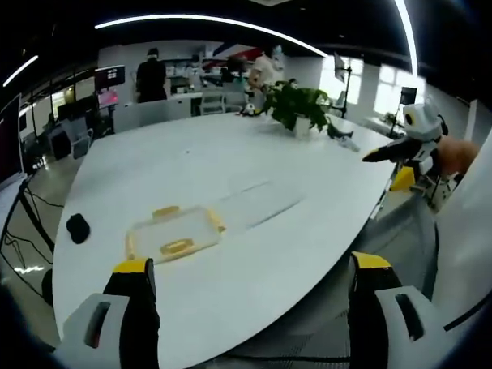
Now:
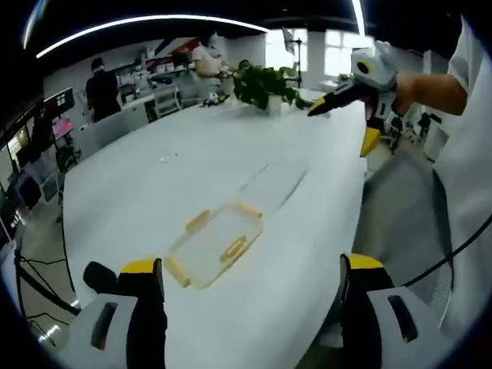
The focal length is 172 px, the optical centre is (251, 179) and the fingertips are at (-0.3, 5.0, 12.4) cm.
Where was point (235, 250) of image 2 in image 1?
[177, 248]
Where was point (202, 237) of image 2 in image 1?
[163, 227]
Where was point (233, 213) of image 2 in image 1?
[201, 218]
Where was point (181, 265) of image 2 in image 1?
[133, 242]
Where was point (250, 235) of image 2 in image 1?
[200, 241]
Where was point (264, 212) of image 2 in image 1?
[228, 228]
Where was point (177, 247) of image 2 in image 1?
[140, 227]
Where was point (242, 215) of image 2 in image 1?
[207, 222]
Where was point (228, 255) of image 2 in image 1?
[168, 249]
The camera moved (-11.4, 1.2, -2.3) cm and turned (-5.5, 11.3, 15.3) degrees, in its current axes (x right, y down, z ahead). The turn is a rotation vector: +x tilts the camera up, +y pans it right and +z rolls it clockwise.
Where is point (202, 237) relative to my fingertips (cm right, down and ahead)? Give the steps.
Same point in image 1: (163, 227)
Lens distortion: too large to triangulate
Depth by eye: about 30.9 cm
Right of the camera: about -9.5 cm
Down from the camera: about 11.2 cm
Offset = (right, down, depth) - fingertips = (-9.5, 11.2, 30.9) - (-0.3, 5.0, 12.4) = (-9.2, 6.2, 18.5) cm
Is that point where the fingertips would close? no
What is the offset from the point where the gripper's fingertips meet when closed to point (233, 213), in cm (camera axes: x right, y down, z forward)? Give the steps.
Same point in image 1: (201, 218)
Lens distortion: small
With the camera's turn undone = (201, 218) rotated by (5.5, -11.3, -15.3) degrees = (174, 220)
Shift in x = 174 - 233 = -59 px
Pixels from centre = 174 - 251 = -77 px
Depth = (focal length * move right - pixels from centre * move ahead) / shift = (172 * (-11.4) - (-77) * (-2.3)) / (-59) = (-1960.8 - 177.1) / (-59) = -2137.9 / (-59) = 36.2 cm
Right of the camera: about -3.8 cm
Down from the camera: about 7.4 cm
Offset = (right, down, depth) - fingertips = (-3.8, 7.4, 36.2) - (-0.3, 5.0, 12.4) = (-3.5, 2.4, 23.8) cm
Is that point where the fingertips would close? no
